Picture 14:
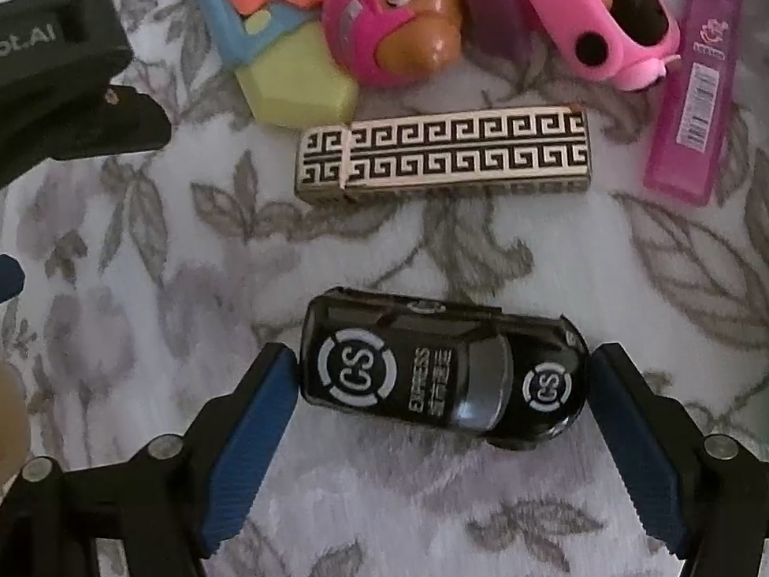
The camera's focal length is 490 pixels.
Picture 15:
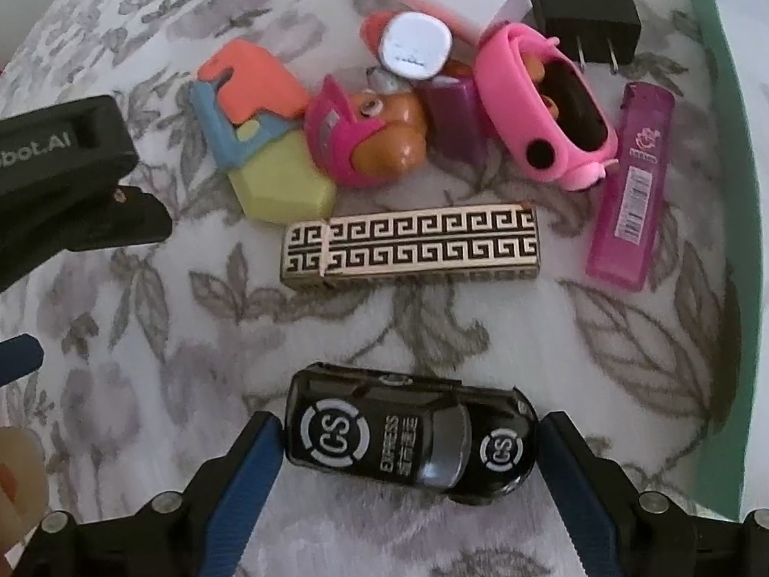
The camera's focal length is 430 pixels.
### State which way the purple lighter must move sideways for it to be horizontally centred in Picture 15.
left

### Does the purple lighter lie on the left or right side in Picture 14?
right

